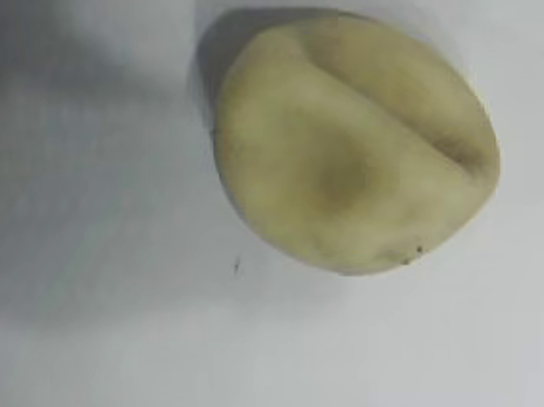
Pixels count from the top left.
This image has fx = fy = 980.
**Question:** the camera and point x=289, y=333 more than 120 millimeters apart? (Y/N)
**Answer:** Y.

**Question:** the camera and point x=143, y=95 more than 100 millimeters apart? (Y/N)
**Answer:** Y.

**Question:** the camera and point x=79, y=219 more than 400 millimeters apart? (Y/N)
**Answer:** N.

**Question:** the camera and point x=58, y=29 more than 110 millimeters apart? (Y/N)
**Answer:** Y.

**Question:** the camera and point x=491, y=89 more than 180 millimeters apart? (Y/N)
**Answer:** Y.

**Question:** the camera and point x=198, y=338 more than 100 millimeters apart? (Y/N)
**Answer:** Y.

